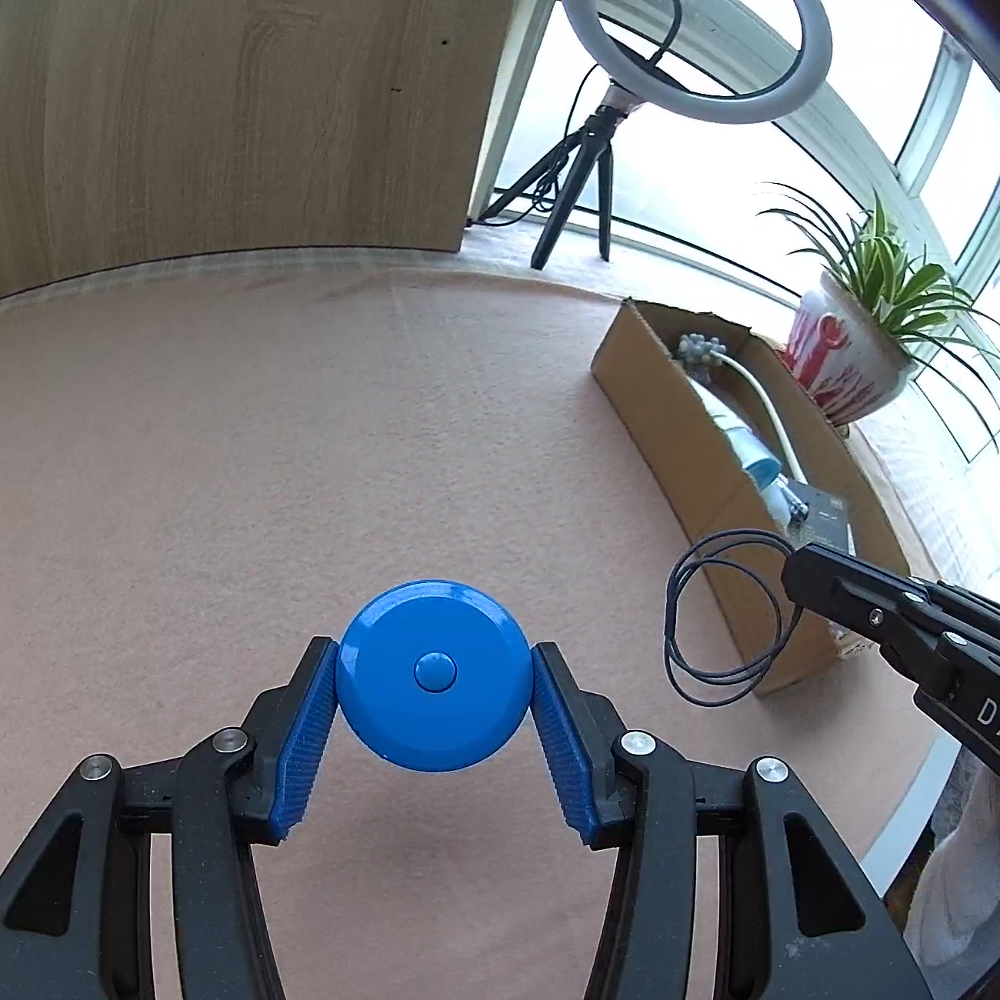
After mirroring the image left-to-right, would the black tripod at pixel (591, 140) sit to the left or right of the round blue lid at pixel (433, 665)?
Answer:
left
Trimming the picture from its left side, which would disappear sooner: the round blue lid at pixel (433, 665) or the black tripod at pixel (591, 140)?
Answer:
the round blue lid
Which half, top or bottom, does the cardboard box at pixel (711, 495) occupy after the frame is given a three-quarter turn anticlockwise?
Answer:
bottom
